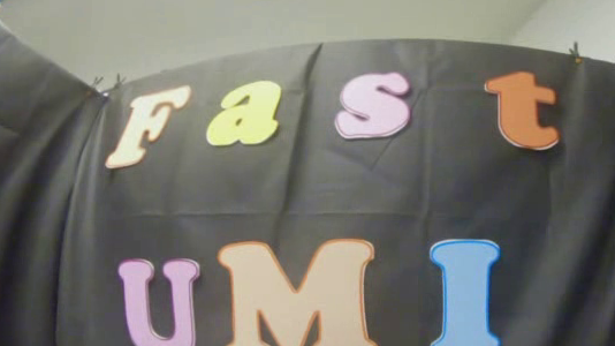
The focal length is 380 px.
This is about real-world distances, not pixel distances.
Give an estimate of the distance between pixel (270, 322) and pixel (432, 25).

Best guess: 229.1 cm.

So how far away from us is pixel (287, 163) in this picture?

Pixel (287, 163) sits about 95.5 cm away.

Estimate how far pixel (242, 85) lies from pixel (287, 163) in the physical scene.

Close to 36.7 cm.

